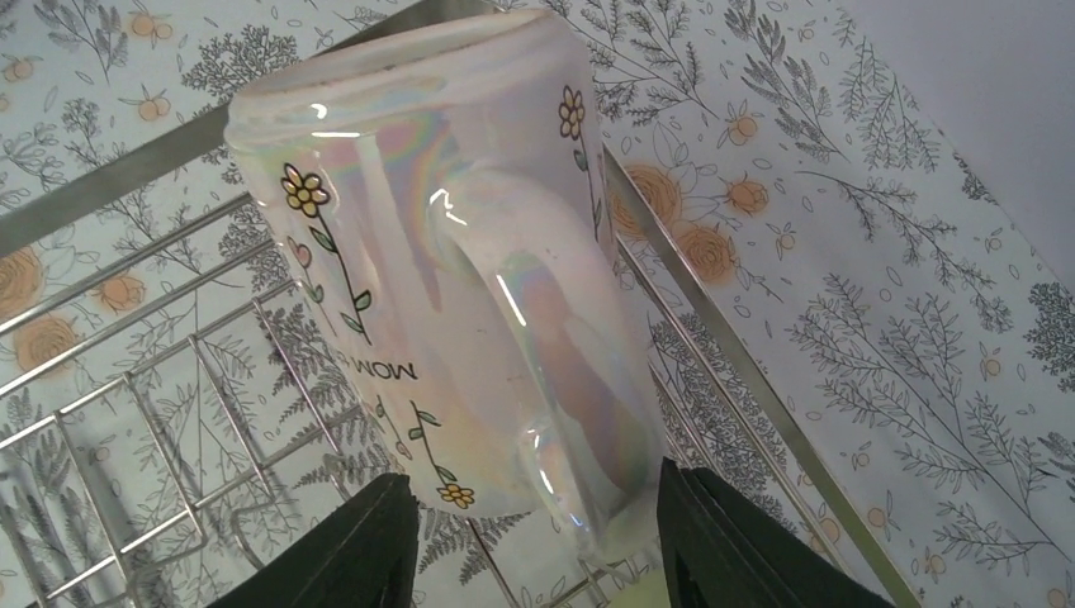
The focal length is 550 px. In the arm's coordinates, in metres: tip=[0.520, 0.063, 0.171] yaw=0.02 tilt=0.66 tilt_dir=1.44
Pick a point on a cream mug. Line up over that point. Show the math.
Cream mug: at (416, 142)
Where the gripper would land: (542, 489)
Gap right in the image ≈ -0.024 m
Gap up in the image ≈ 0.061 m
Image right, in the arm's axes = (cos(yaw), sin(yaw)) = (cos(0.02), sin(0.02)) = (1.000, 0.020)
Image up, in the arm's axes = (-sin(yaw), cos(yaw)) = (-0.020, 1.000)
Move = gap right × image right + gap up × image up = -0.024 × (1.000, 0.020) + 0.061 × (-0.020, 1.000) = (-0.025, 0.061) m
Target = tip + move = (0.520, 0.063) + (-0.025, 0.061) = (0.495, 0.124) m
Distance to move = √((-0.025)² + 0.061²) = 0.066 m
Already lined up (within 0.02 m)? 0.066 ≥ 0.02, so no
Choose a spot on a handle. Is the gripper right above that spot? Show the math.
Handle: at (512, 234)
Where the gripper would land: (542, 489)
Gap right in the image ≈ -0.007 m
Gap up in the image ≈ 0.043 m
Image right, in the arm's axes = (cos(yaw), sin(yaw)) = (cos(0.02), sin(0.02)) = (1.000, 0.020)
Image up, in the arm's axes = (-sin(yaw), cos(yaw)) = (-0.020, 1.000)
Move = gap right × image right + gap up × image up = -0.007 × (1.000, 0.020) + 0.043 × (-0.020, 1.000) = (-0.008, 0.043) m
Target = tip + move = (0.520, 0.063) + (-0.008, 0.043) = (0.512, 0.106) m
Distance to move = √((-0.008)² + 0.043²) = 0.044 m
Lined up (within 0.02 m)? 0.044 ≥ 0.02, so no
